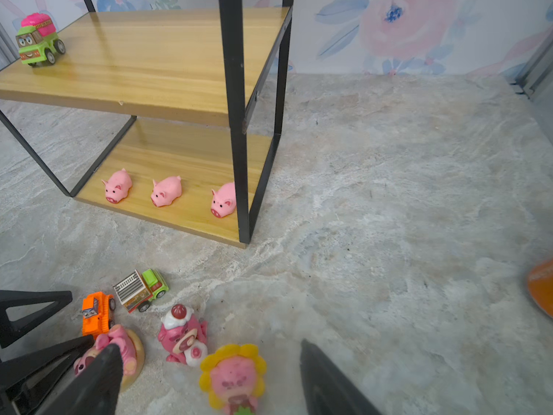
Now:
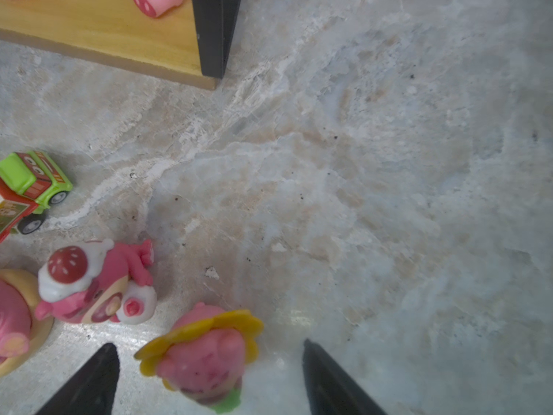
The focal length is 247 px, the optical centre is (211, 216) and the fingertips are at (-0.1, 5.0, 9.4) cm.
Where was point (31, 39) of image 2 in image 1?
[161, 221]
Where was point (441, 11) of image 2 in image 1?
[358, 221]
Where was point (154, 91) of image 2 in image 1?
[215, 247]
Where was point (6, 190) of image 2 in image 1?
[146, 284]
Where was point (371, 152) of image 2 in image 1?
[330, 285]
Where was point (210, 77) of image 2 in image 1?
[243, 243]
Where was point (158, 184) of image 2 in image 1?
[213, 293]
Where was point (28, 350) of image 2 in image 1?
[134, 374]
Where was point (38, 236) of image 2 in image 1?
[144, 315]
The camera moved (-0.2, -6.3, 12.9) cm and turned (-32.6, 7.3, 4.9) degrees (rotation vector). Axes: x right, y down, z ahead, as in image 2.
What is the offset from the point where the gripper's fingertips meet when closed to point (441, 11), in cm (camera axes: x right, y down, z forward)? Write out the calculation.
In image 1: (358, 221)
Lens distortion: small
Corrected for the turn = (358, 221) rotated by (32.6, -7.3, -4.9) degrees = (333, 57)
Parallax in x = 333 − 441 = -108 px
Pixels from centre = 333 − 211 = 122 px
Depth = (focal length × move right − pixels from centre × move ahead) ÷ parallax = (247 × (-0.2) − 122 × 12.9) ÷ (-108) = (-49.4 − 1573.8) ÷ (-108) = -1623.2 ÷ (-108) = 15.0 cm
Right of the camera ≈ 14.1 cm
Down from the camera ≈ -11.7 cm
From the fingertips = (right, down, depth) − fingertips = (14.1, -11.7, 15.0) − (-0.1, 5.0, 9.4) = (14.2, -16.7, 5.6) cm
Would the fingertips close on that exact spot? no
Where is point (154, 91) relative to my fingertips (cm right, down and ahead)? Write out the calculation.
In image 1: (215, 247)
Lens distortion: small
Corrected for the turn = (215, 247) rotated by (32.6, -7.3, -4.9) degrees = (178, 99)
Parallax in x = 178 − 154 = 24 px
Pixels from centre = 178 − 211 = -33 px
Depth = (focal length × move right − pixels from centre × move ahead) ÷ parallax = (247 × (-0.2) − (-33) × 12.9) ÷ 24 = (-49.4 − (-425.7)) ÷ 24 = 376.3 ÷ 24 = 15.7 cm
Right of the camera ≈ -3.6 cm
Down from the camera ≈ -7.4 cm
From the fingertips = (right, down, depth) − fingertips = (-3.6, -7.4, 15.7) − (-0.1, 5.0, 9.4) = (-3.5, -12.4, 6.3) cm
Would the fingertips close on that exact spot? no
